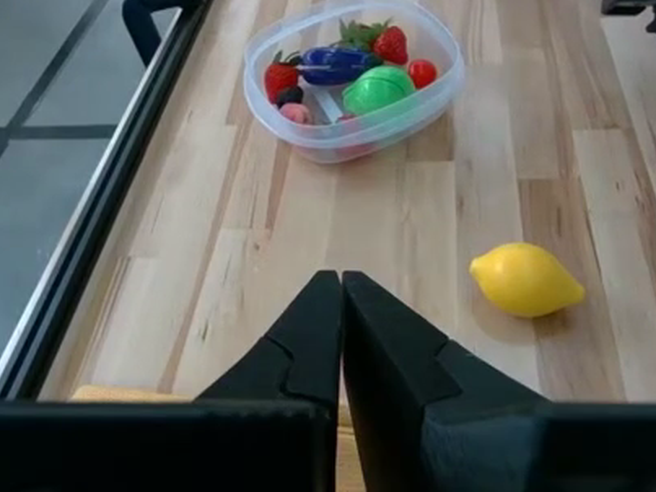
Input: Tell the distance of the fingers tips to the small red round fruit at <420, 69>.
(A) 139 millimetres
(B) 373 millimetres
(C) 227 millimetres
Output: B
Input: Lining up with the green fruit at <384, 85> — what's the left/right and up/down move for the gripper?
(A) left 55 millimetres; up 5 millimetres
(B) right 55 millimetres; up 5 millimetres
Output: B
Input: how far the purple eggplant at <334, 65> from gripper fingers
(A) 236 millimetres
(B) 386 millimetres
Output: B
